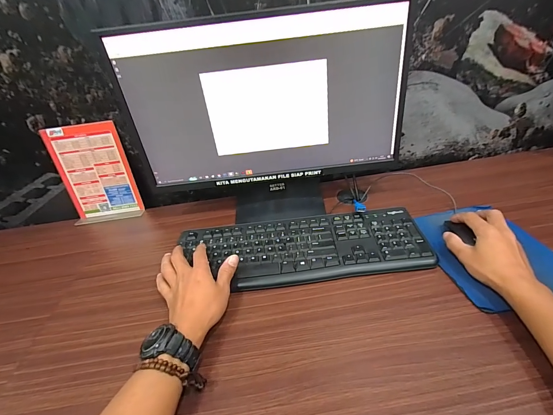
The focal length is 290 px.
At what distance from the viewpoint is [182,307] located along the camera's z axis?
0.383 metres

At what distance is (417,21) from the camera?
56.0 centimetres

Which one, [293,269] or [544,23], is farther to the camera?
[544,23]

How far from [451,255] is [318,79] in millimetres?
363

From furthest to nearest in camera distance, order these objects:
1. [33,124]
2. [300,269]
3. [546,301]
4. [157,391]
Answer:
[33,124], [300,269], [546,301], [157,391]

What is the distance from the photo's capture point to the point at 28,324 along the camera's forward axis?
440mm

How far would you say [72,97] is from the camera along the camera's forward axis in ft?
1.917

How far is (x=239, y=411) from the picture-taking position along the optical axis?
0.319m

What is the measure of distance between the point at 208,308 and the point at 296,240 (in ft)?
0.636

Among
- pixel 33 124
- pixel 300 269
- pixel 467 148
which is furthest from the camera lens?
pixel 467 148

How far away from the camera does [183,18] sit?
526mm

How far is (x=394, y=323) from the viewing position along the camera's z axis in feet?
1.239

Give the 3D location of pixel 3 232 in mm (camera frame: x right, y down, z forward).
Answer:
(-668, 60, 727)

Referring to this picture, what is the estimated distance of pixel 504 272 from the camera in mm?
362

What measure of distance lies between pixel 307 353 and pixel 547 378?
0.258 meters

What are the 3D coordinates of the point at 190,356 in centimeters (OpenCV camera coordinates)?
(-9.9, 17.3, 34.0)

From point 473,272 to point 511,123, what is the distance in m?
0.532

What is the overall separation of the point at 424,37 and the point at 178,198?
0.657 meters

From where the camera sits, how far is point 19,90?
57.2 cm

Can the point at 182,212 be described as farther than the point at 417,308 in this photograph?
Yes

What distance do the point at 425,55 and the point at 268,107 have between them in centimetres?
36.4

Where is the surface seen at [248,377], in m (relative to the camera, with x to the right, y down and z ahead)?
(-0.032, 0.203, 0.348)
